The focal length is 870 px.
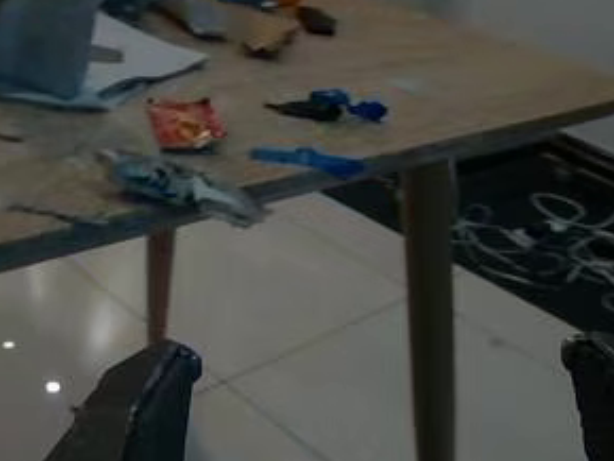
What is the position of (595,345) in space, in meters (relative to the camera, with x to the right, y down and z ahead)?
(0.035, 0.014, 0.105)

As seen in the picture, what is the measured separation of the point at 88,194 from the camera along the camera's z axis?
1.388 feet

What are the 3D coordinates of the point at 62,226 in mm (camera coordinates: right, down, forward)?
(-110, -2, 393)

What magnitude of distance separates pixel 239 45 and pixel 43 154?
0.299 meters

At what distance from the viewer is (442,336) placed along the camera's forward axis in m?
0.852

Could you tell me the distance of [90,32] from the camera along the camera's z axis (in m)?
0.525

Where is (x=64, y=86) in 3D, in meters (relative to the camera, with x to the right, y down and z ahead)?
(-0.146, -0.087, 0.529)

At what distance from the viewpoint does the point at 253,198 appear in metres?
0.471

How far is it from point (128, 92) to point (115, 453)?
1.680 ft

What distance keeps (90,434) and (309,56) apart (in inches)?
25.92

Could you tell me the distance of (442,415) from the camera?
89.0 centimetres

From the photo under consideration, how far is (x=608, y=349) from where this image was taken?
100 millimetres

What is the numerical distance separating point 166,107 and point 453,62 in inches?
12.56

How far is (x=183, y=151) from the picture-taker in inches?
19.46

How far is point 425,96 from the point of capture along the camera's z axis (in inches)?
26.00

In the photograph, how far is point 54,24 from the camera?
1.733 feet
